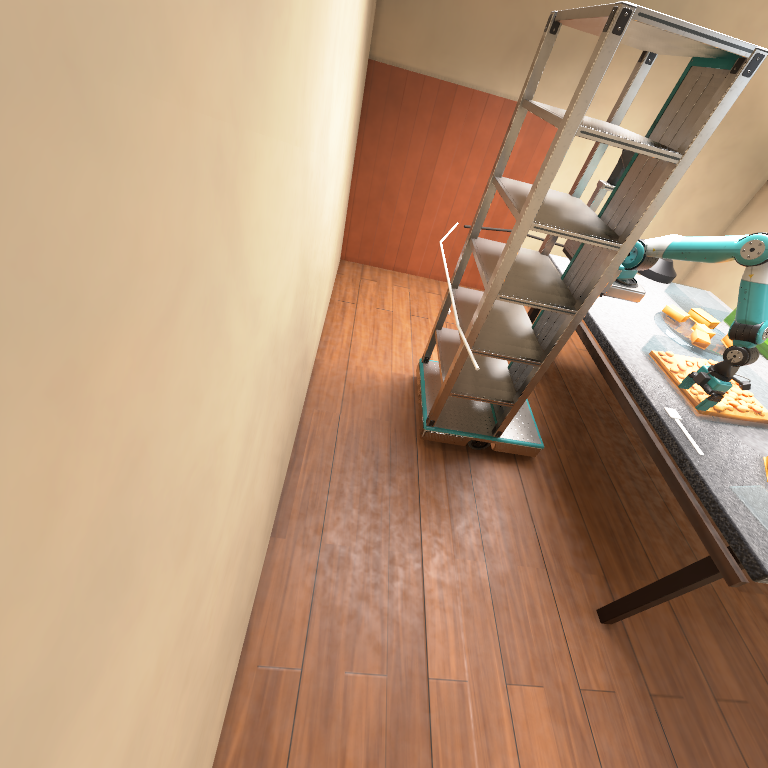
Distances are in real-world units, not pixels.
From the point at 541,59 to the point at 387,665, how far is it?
2122 mm

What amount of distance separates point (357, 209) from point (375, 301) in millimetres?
769

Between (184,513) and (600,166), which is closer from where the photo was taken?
(184,513)

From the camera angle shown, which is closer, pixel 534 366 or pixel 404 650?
pixel 404 650

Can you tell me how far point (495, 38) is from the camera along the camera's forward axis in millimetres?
2250

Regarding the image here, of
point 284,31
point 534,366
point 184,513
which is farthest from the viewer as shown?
point 534,366

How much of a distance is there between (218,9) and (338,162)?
140.5 centimetres

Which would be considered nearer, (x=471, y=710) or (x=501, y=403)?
(x=471, y=710)

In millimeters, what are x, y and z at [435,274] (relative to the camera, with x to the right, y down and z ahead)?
(461, -981, 3306)

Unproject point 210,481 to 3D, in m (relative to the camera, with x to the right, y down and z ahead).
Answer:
(-0.245, 0.138, 0.521)

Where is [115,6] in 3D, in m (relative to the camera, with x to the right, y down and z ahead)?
(-0.143, -0.202, 0.197)

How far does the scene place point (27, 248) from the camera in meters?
0.17

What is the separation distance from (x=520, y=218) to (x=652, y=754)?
1.81m

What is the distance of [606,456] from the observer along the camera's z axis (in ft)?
7.16

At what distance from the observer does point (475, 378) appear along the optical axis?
1.80 metres

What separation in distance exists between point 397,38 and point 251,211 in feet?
8.53

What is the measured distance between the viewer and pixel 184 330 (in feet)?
1.15

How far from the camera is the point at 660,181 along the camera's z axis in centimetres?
109.1

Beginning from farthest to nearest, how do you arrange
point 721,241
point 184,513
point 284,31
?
point 721,241 → point 284,31 → point 184,513

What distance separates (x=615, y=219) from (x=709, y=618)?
5.680 feet

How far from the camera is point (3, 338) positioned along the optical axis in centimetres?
16.6

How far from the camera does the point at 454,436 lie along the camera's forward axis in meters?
1.89

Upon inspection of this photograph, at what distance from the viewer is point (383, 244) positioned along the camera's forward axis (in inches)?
123.25
